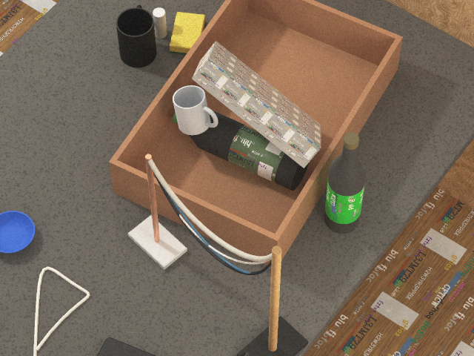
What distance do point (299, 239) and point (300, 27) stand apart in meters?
0.560

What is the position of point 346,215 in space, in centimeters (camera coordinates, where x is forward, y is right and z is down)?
(275.3, 22.9, 7.8)

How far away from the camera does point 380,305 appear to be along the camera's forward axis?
3.413 m

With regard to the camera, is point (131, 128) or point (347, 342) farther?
point (347, 342)

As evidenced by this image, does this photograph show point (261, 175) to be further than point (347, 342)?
No

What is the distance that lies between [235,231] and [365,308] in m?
0.792

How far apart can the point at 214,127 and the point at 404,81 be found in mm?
498

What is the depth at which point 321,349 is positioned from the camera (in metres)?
3.346

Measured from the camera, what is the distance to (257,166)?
9.300 ft

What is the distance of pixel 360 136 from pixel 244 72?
32.8cm

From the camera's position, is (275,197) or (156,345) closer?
(156,345)

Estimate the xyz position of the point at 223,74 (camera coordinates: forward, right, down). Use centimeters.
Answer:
(268.4, -2.8, -21.0)

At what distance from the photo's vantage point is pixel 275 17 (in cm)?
311.2

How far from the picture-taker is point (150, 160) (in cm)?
252.7

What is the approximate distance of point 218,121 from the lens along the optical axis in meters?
2.865

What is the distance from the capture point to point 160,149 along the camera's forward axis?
293.1cm

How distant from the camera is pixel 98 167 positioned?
2.910m

